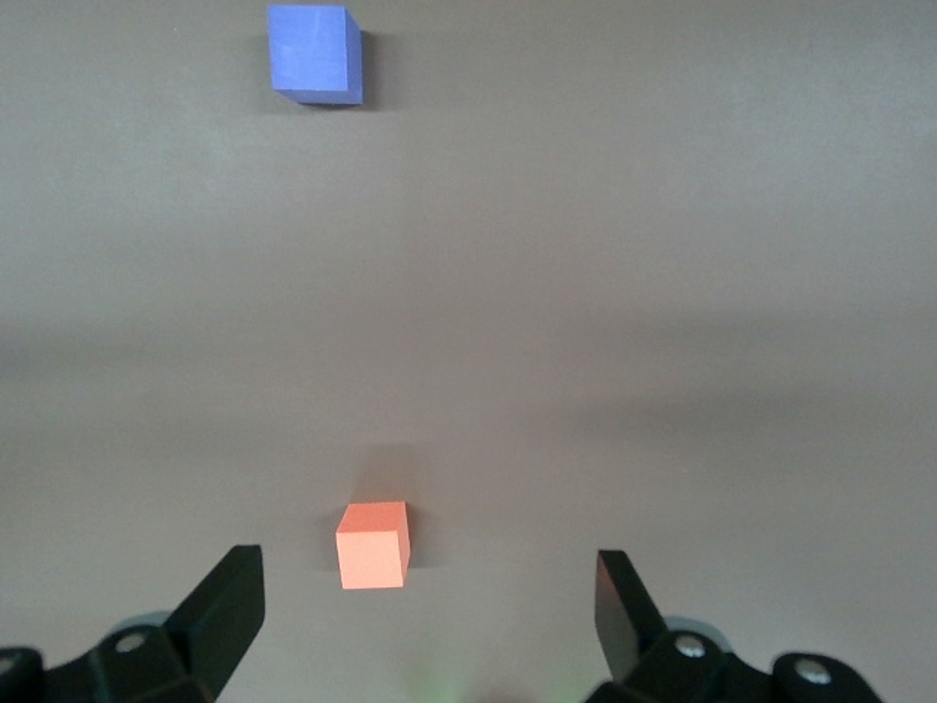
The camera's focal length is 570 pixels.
Q1. To come in line with the gripper, should the blue block at (314, 37) be moved right or left in this photo?
A1. right

Q2. Assuming the blue block at (314, 37) stays put, should the orange block at (372, 535) be carried down or up in the picture to reach it?
A2. up

Q3. Which side of the orange block at (372, 535) are the jaws on in the picture, left or right?
A3. right

Q4. Can you tell me whether moving the gripper 41 cm forward would leave its fingertips short of the blue block at (314, 37)? Reply YES or NO.
A4. NO

